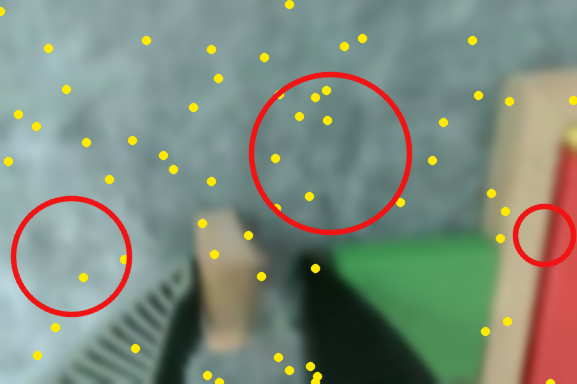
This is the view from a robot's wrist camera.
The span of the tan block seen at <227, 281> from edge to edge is 0.5 in.
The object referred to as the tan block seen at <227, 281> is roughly 1.1 in long.
